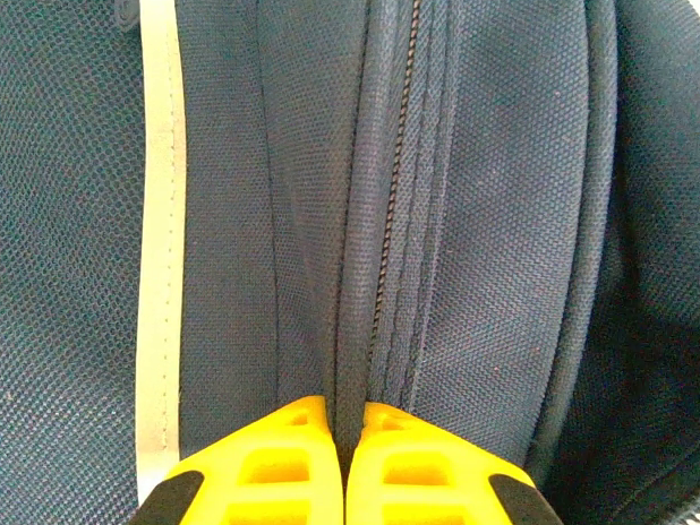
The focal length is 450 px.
- Report the depth value at pixel (39, 141). Tell me briefly.
- Looks like 0.119 m.
- Could you estimate how far pixel (227, 452) is from the camera? Tell me briefly.
- Somewhere near 0.069 m.
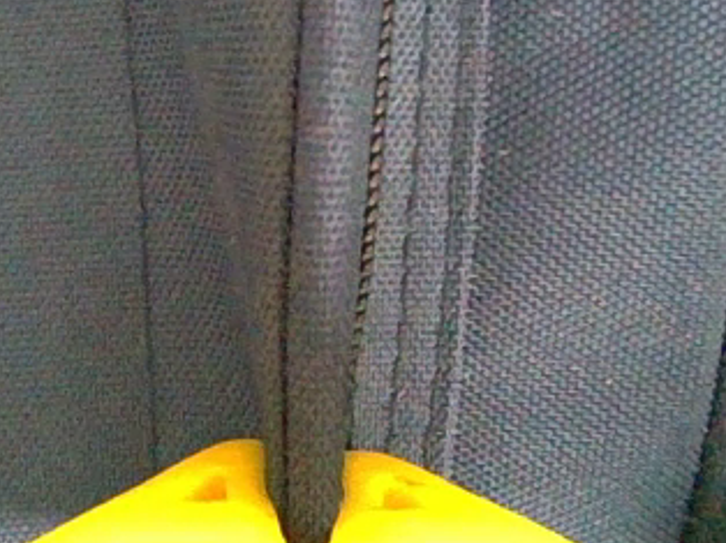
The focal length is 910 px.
- Report the depth value at pixel (627, 195). Tell me briefly.
- Looks like 0.098 m.
- Could you estimate how far pixel (546, 266) is from the camera? Tell me briefly.
- Somewhere near 0.097 m.
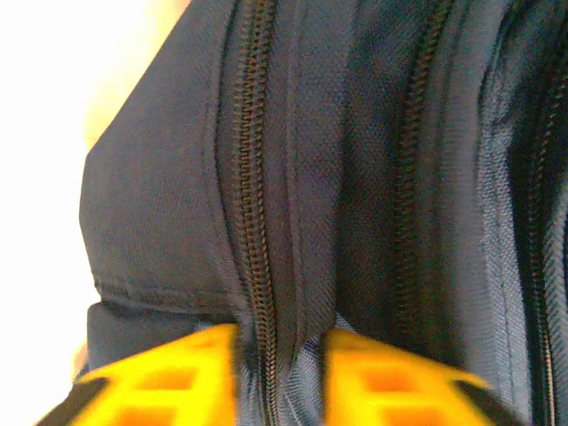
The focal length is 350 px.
- Report the depth value at pixel (185, 380). Tell me briefly.
- Looks like 0.069 m.
- Could you estimate how far pixel (473, 176) is from the camera? Tell me briefly.
- Somewhere near 0.075 m.
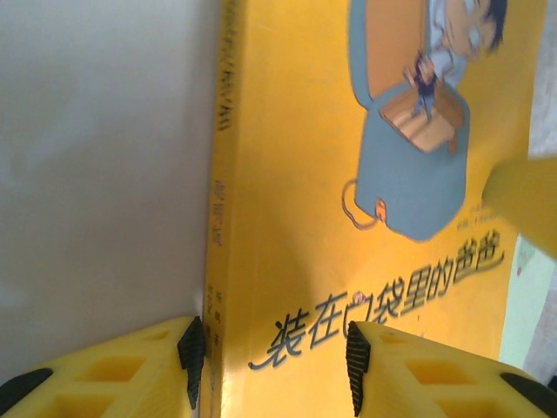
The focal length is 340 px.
- Report the depth value at pixel (514, 50). Tell me briefly.
- Looks like 0.140 m.
- Could you estimate how far pixel (230, 333) is from the camera? Tell me briefly.
- Somewhere near 0.085 m.
